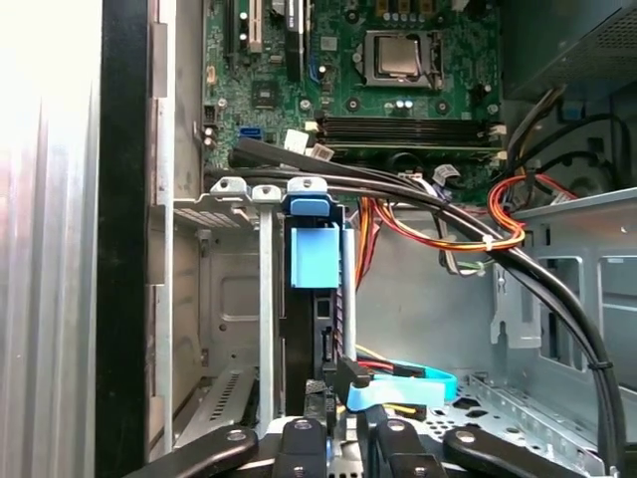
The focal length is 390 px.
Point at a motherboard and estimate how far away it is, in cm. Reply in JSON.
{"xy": [383, 80], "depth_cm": 31.7}
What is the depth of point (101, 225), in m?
0.15
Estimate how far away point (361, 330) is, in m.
0.33
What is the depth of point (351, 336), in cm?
18.1
